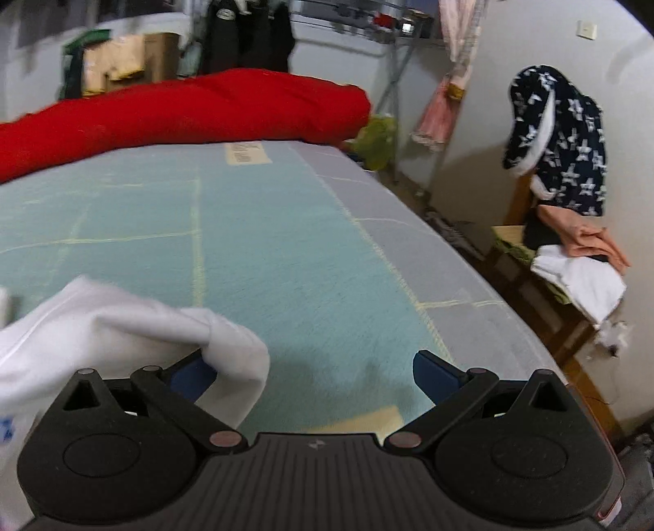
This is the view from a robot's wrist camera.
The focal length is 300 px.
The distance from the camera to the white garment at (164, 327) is 0.094 metres.
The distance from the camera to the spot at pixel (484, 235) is 1.443 metres.
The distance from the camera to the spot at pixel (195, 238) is 0.290 metres.
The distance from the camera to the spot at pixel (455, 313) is 0.272 metres.
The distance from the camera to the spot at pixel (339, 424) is 0.170 metres.
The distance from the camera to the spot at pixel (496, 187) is 1.310 metres.
